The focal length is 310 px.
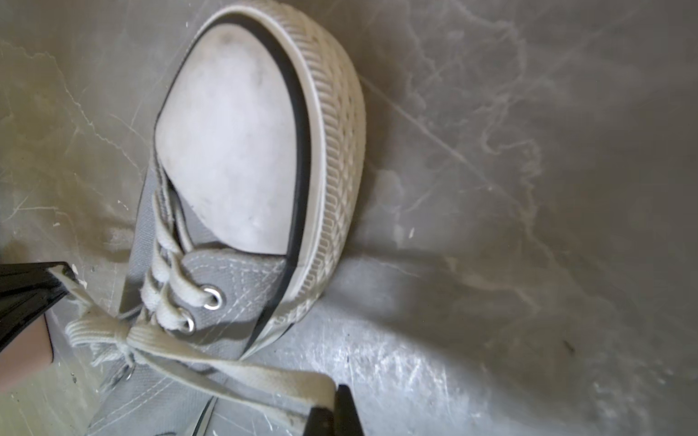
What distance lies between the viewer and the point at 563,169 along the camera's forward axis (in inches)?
3.56

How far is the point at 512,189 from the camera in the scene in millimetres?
96

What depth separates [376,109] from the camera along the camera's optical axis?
11.1 cm

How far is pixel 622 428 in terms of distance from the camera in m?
0.092

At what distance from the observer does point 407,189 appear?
0.359 feet

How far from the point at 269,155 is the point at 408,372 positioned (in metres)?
0.090

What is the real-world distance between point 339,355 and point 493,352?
0.059 meters

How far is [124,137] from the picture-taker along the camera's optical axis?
0.585 feet

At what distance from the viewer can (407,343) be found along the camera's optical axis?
116 mm

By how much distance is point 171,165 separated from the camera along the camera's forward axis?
9.9cm

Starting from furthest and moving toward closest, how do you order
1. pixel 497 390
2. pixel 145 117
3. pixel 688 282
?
pixel 145 117 > pixel 497 390 > pixel 688 282

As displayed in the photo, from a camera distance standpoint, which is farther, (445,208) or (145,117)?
(145,117)

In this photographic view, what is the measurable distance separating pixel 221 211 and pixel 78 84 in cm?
19.0

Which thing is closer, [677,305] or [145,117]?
[677,305]

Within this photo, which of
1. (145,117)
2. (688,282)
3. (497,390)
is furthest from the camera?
(145,117)

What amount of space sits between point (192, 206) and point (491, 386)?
0.378ft

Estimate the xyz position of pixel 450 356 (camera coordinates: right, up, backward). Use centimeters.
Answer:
(3.5, -4.6, -11.0)

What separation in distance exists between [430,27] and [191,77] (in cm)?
7.6

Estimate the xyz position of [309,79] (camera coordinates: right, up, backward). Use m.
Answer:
(-0.011, 0.035, -0.083)

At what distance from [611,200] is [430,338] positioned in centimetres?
6.5

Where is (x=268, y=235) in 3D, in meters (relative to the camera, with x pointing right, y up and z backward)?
(-0.025, -0.005, -0.092)

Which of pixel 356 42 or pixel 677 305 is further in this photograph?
pixel 356 42

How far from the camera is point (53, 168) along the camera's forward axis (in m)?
0.224
